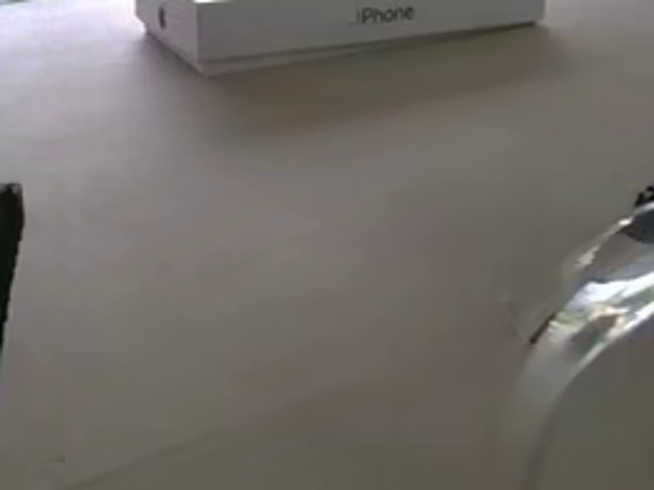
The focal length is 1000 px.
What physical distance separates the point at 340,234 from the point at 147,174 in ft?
0.251

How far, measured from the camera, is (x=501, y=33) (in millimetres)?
458

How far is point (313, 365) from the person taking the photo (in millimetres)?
217

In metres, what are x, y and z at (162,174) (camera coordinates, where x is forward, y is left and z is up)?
(0.314, 0.052, 0.023)

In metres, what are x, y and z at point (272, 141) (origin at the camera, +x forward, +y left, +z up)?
(0.339, 0.018, 0.036)

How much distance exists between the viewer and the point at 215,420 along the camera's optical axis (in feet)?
0.655

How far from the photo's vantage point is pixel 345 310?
0.238 metres

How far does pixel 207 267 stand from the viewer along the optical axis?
0.840 ft

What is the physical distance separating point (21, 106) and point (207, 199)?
0.404 feet

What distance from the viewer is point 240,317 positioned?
0.234 m

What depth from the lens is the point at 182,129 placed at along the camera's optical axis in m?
0.351

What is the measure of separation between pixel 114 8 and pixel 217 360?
1.126 feet

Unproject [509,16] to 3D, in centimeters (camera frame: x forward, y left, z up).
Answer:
(46.7, -8.5, 10.8)

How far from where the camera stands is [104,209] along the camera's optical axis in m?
0.291

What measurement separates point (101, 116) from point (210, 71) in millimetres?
60

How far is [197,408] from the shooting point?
0.204m
